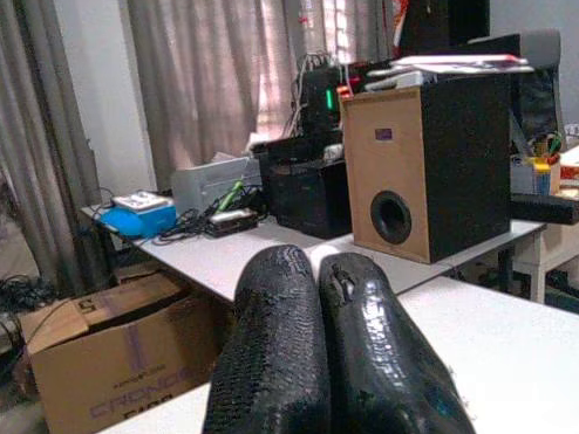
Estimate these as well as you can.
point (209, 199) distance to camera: 1409 mm
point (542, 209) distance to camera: 1080 mm
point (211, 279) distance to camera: 997 mm
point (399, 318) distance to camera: 72 mm
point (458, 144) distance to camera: 906 mm
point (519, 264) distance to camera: 1138 mm
